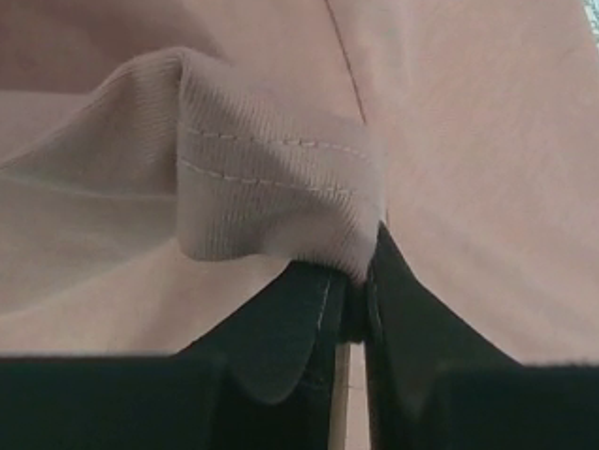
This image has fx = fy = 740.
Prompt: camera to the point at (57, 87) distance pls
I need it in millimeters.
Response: 185 mm.

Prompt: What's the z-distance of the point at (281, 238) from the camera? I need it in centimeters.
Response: 12.7 cm.

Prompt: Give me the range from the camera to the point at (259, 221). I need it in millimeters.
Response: 126 mm.

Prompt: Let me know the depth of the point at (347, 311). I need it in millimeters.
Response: 104 mm.

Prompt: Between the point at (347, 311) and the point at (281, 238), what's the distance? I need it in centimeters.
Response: 2.6 cm.

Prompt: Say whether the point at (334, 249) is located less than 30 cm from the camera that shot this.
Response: Yes.

